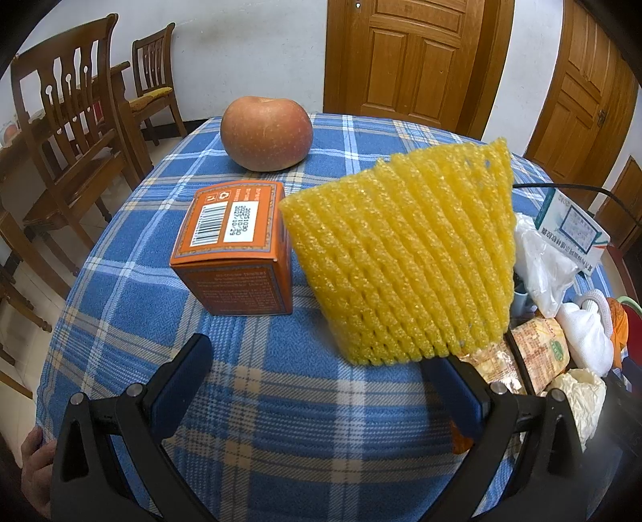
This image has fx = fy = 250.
Any idea how far the apple at column 266, row 133 is from the spot at pixel column 199, row 97? A rough figure will do. Say it as you would aloud.

one hundred sixty-five centimetres

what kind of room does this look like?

a room with wooden doors and chairs

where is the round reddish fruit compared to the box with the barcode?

behind it, on the same table

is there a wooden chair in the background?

yes, there is

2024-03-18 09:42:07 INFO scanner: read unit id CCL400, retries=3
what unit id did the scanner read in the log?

CCL400

Camera-to-table at column 241, row 422 range? A rough figure will do. Say it as you would aloud.

nine centimetres

